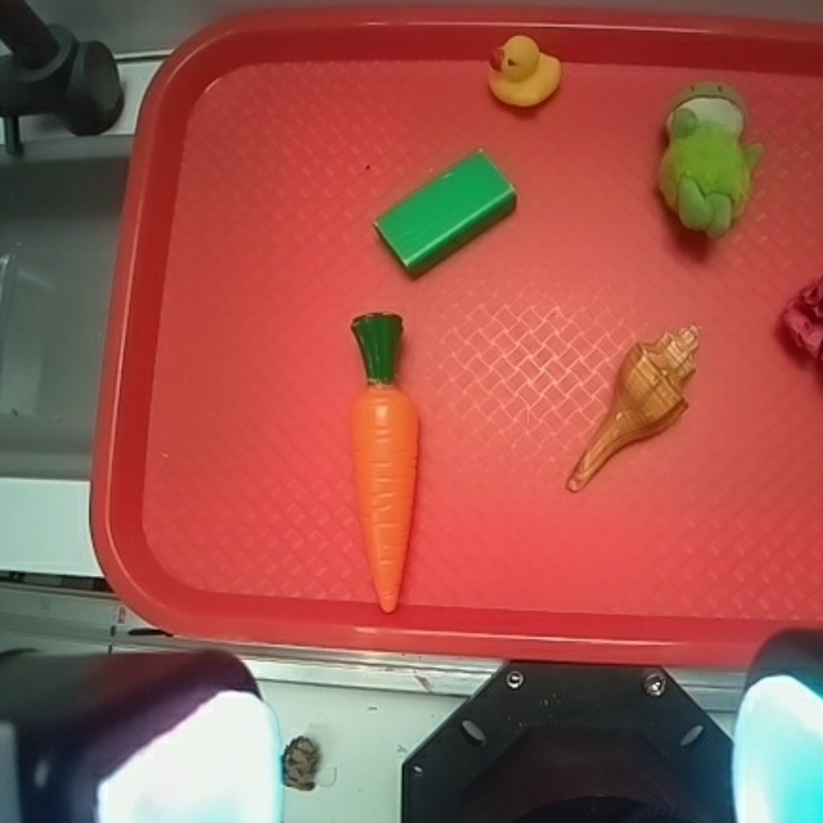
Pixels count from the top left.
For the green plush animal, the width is 35 millimetres.
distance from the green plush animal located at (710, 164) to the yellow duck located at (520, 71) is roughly 96 millimetres
